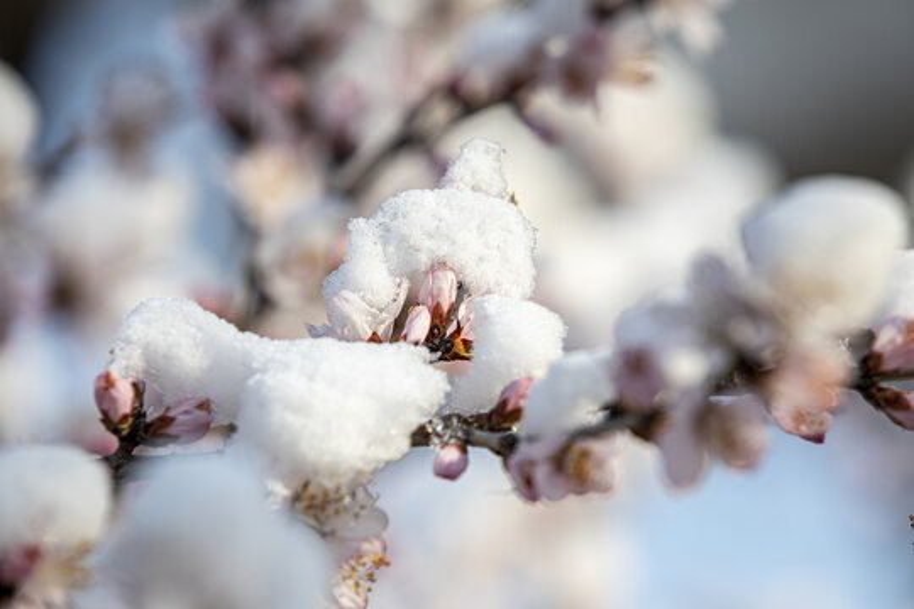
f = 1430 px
Please estimate the real-world length of the blossom at (562, 467), taking its longest visible dimension. I need it in millimeters. Tell me briefly.
Answer:
21 mm, roughly.
What's the actual width across the snow on bud at (828, 249) in millimeters? Answer in a sentence.
Answer:
It's about 27 mm across.
